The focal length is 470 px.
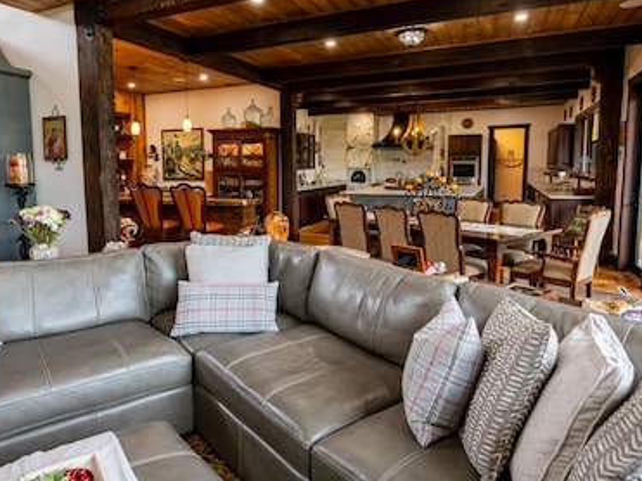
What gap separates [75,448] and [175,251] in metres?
1.55

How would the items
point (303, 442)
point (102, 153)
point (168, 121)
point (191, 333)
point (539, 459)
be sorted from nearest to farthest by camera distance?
point (539, 459) → point (303, 442) → point (191, 333) → point (102, 153) → point (168, 121)

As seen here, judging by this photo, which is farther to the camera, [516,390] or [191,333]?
[191,333]

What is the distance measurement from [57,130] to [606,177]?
601cm

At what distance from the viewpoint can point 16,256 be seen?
4.39m

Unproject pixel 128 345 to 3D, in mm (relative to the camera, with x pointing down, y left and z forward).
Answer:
(514, 958, 2294)

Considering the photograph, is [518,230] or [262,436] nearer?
[262,436]

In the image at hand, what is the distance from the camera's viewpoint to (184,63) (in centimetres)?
590

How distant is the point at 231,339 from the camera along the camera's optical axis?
2409 mm

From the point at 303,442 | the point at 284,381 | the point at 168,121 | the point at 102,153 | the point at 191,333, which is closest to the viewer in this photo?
the point at 303,442

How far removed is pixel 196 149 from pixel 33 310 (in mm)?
6168

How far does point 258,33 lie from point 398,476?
4576 millimetres

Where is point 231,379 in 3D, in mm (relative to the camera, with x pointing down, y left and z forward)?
(601, 401, 2061)

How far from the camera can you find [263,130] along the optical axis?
24.8ft

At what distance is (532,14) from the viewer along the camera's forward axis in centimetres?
450

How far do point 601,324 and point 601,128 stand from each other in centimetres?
546

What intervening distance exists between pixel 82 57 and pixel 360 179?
8.42 metres

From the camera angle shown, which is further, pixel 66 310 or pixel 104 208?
pixel 104 208

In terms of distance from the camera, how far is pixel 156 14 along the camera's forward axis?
3.59 metres

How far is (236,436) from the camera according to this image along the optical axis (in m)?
2.04

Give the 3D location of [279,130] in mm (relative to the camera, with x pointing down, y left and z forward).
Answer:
(-1854, 724, 7744)

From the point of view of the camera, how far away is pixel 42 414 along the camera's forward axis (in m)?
1.91

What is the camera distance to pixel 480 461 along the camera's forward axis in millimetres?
1374
